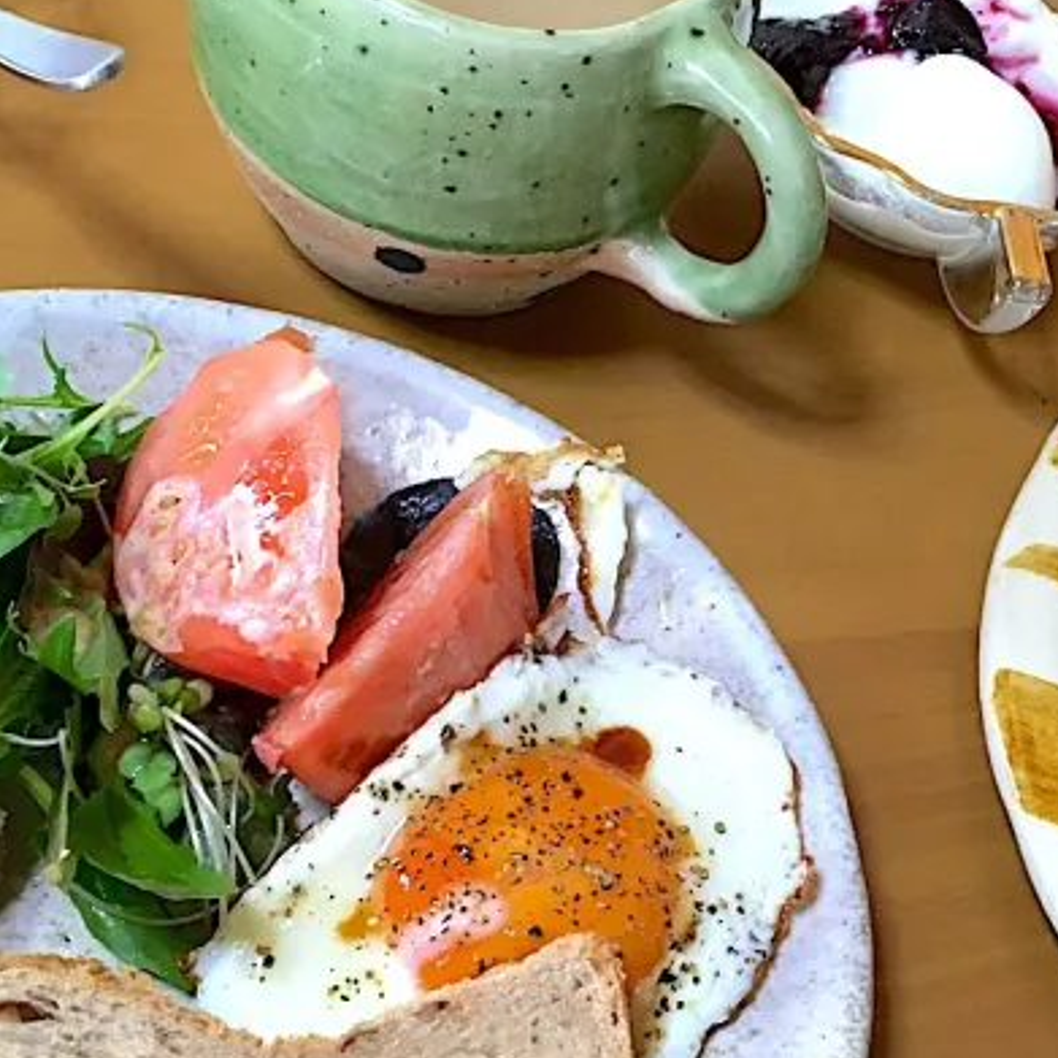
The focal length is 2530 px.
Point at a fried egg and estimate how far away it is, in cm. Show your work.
Position in the image: (534, 856)
Edges: (198, 953), (794, 791)
Apparent size = sqrt((794 - 198)^2 + (953 - 791)^2) = 618 px
Actual size: about 9.7 cm
Distance from the camera = focal length * actual size / apparent size = 2530 * 9.7 / 618 = 39.7 cm
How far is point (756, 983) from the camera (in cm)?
39.3
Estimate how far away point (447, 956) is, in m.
0.39
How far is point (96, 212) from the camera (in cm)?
46.9
